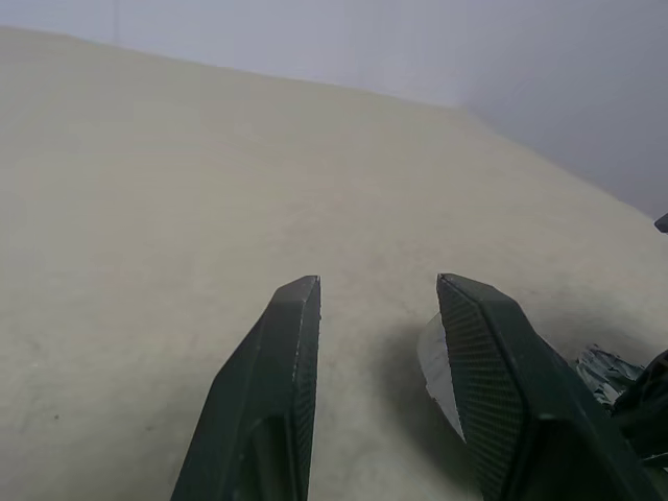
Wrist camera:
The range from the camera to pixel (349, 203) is 32.2 cm.
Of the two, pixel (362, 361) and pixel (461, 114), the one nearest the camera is pixel (362, 361).
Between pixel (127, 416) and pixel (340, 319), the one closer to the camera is pixel (127, 416).
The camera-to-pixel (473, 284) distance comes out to 9.2 cm.
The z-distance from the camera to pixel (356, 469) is 14.1 cm.
